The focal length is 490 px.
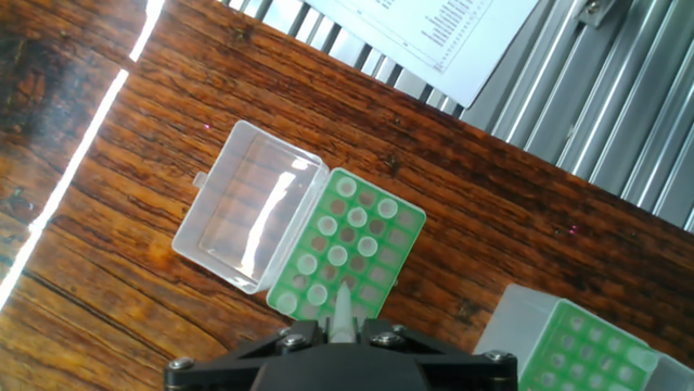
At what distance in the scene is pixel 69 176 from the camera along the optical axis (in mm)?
523

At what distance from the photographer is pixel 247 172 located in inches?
18.19

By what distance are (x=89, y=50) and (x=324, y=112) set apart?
26.0 centimetres

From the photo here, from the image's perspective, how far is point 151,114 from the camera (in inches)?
20.77

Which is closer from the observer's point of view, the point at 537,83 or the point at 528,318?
the point at 528,318

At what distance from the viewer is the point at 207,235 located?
0.46 m

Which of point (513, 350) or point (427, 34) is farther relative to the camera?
point (427, 34)

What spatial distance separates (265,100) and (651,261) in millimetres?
456

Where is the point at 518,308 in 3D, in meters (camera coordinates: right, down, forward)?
(0.161, 0.112, 0.470)

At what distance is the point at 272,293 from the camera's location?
1.270ft

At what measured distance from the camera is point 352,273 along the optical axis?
392mm

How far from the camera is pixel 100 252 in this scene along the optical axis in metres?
0.52

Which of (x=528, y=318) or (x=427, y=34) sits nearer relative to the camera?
(x=528, y=318)

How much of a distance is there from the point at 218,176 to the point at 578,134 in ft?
1.27

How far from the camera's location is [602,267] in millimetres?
536

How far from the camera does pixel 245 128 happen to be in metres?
0.43

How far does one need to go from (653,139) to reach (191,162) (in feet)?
1.67

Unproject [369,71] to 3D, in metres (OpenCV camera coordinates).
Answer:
(0.021, -0.132, 0.538)

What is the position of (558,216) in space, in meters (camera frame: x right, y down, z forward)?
(0.228, 0.028, 0.537)

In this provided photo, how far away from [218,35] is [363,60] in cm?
16.0

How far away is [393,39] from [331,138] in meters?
0.13
